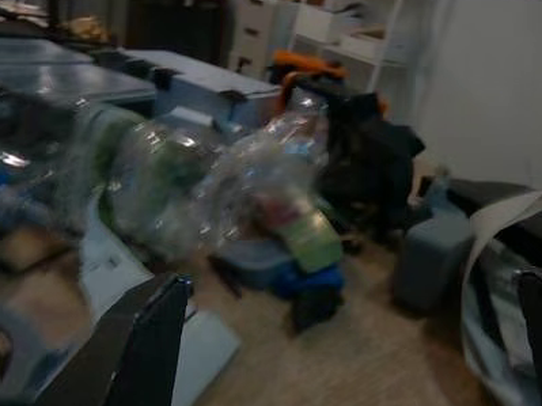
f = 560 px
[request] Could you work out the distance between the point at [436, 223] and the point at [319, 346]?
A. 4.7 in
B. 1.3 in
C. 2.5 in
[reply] A
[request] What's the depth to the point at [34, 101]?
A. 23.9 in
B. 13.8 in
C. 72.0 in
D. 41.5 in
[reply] B
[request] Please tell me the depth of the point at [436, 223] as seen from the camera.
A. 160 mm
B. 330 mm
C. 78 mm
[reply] B
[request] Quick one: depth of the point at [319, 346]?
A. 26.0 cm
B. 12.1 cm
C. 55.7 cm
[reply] A
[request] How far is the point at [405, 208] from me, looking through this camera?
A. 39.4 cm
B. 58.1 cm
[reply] A
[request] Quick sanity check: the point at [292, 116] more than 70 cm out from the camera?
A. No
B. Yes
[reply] A
